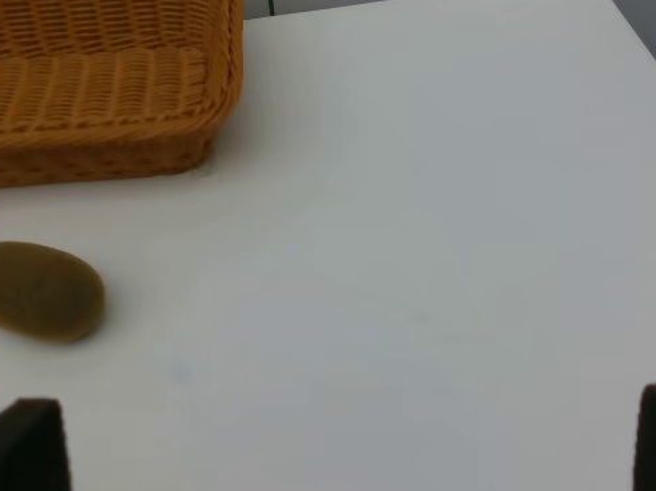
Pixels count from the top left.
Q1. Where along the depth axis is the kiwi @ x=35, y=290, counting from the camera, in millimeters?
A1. 430

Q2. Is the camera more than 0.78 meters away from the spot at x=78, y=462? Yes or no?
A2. No.

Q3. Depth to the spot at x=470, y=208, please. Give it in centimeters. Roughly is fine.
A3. 51

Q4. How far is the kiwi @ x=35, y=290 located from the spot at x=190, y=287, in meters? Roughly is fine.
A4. 0.09

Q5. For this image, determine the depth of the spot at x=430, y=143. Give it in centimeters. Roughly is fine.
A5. 55

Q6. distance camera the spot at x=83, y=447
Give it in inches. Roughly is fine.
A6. 16

